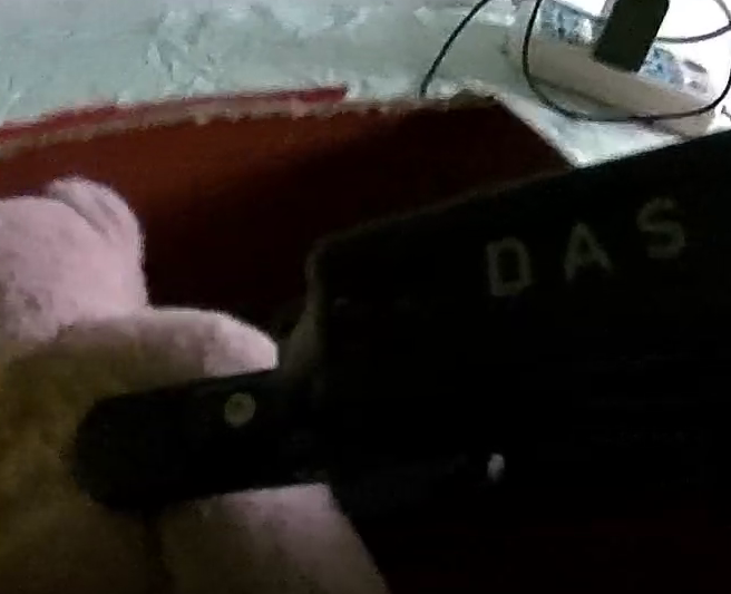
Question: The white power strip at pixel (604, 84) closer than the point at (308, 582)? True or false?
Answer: False.

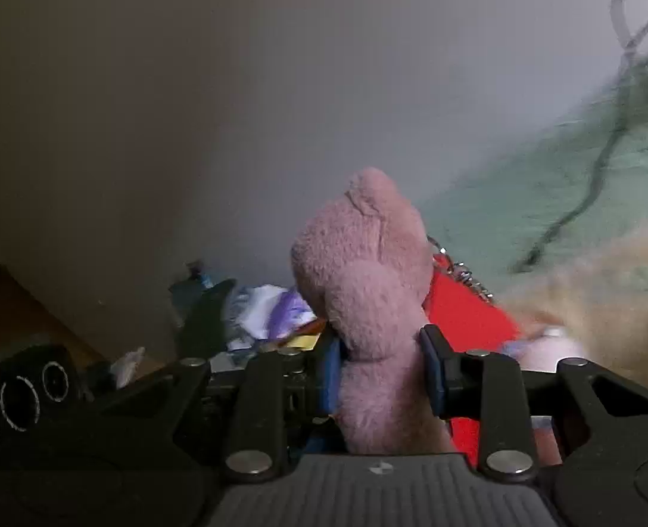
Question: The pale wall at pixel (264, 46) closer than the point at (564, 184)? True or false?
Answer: False.

